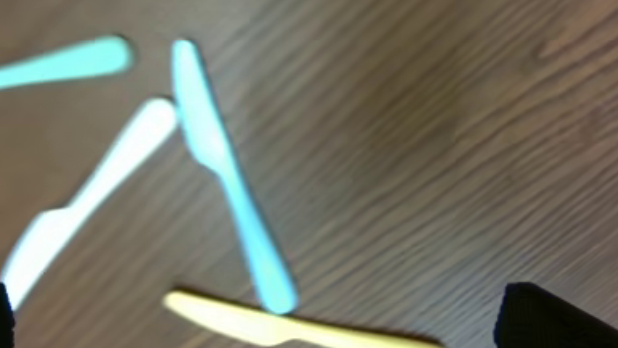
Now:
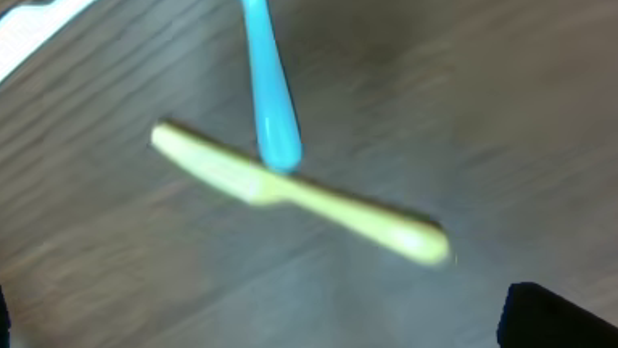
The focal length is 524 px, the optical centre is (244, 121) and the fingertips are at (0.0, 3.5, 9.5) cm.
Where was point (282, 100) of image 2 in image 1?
[268, 248]
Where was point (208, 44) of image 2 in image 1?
[200, 216]
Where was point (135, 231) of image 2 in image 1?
out of view
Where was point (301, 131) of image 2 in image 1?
[292, 272]
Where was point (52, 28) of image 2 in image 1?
[74, 225]
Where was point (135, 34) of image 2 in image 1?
[141, 219]
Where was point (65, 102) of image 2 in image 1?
[93, 283]
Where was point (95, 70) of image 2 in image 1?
[113, 252]
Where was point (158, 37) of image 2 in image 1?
[159, 218]
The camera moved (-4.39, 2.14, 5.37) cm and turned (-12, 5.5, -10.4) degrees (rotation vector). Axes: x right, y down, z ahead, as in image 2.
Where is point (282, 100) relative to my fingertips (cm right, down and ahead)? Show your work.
In image 1: (268, 248)
Lens distortion: small
Without the rotation = (268, 248) rotated by (12, -5.5, 10.4) degrees = (205, 134)
Disparity in x = 205 - 282 = -77 px
Pixels from centre = 205 - 244 = -39 px
Depth = (focal length × move right - pixels from centre × move ahead) / disparity = (524 × (-4.39) - (-39) × 5.37) / (-77) = (-2300.36 - (-209.43)) / (-77) = -2090.93 / (-77) = 27.2 cm
Right of the camera = (x - centre x) × depth / focal length = (282 - 244) × 27.2 / 524 = 2.0 cm
Down from the camera = (y - centre y) × depth / focal length = (100 - 121) × 27.2 / 524 = -1.1 cm
Offset = (right, down, depth) - fingertips = (2.0, -1.1, 27.2) - (0.0, 3.5, 9.5) = (2.0, -4.6, 17.7) cm
Is that point where the fingertips would close? no
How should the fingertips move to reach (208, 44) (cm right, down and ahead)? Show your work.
In image 1: (200, 216)
Lens distortion: small
Without the rotation = (200, 216) rotated by (12, -5.5, 10.4) degrees = (143, 92)
Disparity in x = 143 - 208 = -65 px
Pixels from centre = 143 - 244 = -101 px
Depth = (focal length × move right - pixels from centre × move ahead) / disparity = (524 × (-4.39) - (-101) × 5.37) / (-65) = (-2300.36 - (-542.37)) / (-65) = -1757.99 / (-65) = 27.0 cm
Right of the camera = (x - centre x) × depth / focal length = (208 - 244) × 27.0 / 524 = -1.9 cm
Down from the camera = (y - centre y) × depth / focal length = (44 - 121) × 27.0 / 524 = -4.0 cm
Offset = (right, down, depth) - fingertips = (-1.9, -4.0, 27.0) - (0.0, 3.5, 9.5) = (-1.9, -7.5, 17.5) cm
Is that point where the fingertips would close? no
